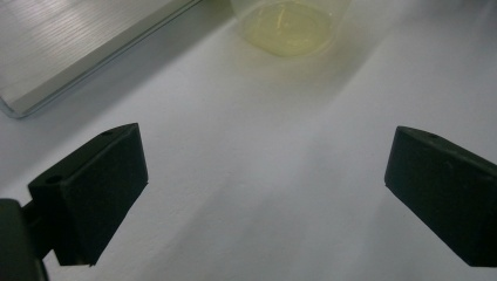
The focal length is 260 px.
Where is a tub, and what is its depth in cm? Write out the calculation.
Pixel: (286, 27)
Edge pixels: (239, 28), (338, 28)
Size in pixels = 338 - 239 = 99 px
Actual size ≈ 8.0 cm
Distance from the camera = focal length × actual size / size in pixels = 260 × 8.0 / 99 = 21.0 cm
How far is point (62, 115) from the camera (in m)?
0.172
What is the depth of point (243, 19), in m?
0.215
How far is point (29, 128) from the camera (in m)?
0.168
